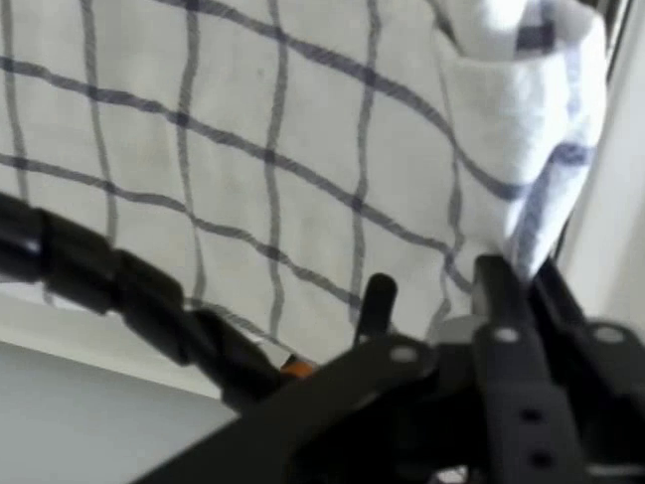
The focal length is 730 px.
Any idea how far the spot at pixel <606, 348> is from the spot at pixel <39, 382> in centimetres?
38.7
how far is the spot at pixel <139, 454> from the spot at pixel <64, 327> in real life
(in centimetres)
8.2
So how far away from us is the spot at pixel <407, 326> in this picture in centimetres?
17.4
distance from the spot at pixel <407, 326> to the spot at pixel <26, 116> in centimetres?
11.9
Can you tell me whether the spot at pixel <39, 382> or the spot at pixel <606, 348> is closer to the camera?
spot at pixel <606, 348>
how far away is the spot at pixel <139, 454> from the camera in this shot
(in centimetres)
41.3
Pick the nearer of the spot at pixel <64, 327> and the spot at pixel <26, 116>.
spot at pixel <26, 116>
